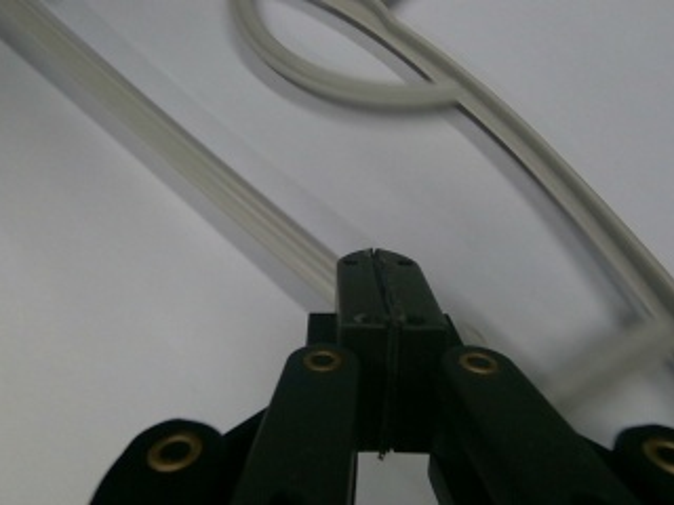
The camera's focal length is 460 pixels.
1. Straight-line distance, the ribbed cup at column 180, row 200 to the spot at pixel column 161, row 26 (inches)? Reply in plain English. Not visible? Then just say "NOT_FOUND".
NOT_FOUND
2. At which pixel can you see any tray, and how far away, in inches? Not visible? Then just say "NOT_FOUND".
NOT_FOUND
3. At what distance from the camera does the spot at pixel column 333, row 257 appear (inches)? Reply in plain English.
It's roughly 5.6 inches from the lens.
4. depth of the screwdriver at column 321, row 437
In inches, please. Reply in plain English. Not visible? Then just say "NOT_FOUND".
NOT_FOUND
